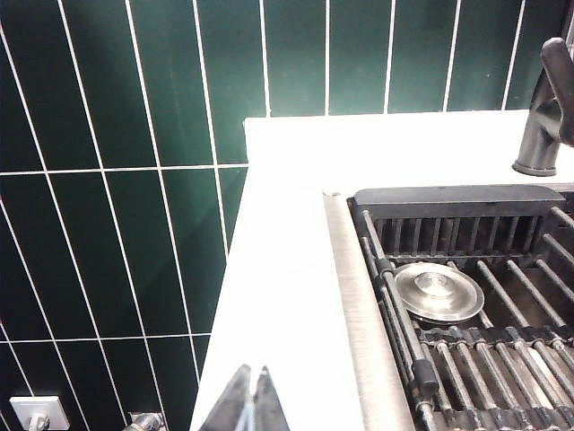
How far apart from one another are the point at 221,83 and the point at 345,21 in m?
0.17

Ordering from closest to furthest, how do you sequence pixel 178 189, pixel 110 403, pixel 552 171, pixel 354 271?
pixel 354 271
pixel 552 171
pixel 178 189
pixel 110 403

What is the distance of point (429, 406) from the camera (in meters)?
0.23

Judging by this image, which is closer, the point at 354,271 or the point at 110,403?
the point at 354,271

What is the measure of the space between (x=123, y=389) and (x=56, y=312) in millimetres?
192

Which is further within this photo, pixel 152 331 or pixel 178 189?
pixel 152 331

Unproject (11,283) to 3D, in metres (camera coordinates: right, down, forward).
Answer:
(-0.446, 0.105, 0.643)

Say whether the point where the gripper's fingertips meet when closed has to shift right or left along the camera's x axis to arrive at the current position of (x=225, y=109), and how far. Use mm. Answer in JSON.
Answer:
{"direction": "left", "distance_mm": 81}

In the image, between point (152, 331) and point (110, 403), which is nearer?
point (152, 331)

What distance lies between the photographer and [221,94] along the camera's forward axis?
521 millimetres

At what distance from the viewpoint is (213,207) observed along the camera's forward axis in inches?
23.19

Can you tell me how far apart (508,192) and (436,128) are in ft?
0.47

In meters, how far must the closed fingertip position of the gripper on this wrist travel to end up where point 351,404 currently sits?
0.13

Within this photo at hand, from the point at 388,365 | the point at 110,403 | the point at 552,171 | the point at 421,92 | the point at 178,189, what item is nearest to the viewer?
the point at 388,365

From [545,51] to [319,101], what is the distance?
0.25m

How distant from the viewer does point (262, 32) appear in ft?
1.61

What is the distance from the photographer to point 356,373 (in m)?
0.23

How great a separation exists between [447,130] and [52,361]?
746mm

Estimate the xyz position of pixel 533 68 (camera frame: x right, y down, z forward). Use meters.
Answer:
(0.299, -0.185, 0.513)

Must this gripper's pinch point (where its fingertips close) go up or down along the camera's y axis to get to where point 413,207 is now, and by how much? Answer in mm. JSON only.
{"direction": "up", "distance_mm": 47}

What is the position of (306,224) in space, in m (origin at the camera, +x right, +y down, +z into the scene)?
(0.011, 0.008, 0.386)

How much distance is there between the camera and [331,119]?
538 mm

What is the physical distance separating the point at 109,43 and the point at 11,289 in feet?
1.40

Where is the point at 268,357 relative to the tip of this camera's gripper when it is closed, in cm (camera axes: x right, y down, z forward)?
(-0.6, 4.5, 14.5)

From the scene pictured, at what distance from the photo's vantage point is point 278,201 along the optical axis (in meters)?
0.44

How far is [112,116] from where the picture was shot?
1.743 feet

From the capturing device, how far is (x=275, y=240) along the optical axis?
0.36 metres
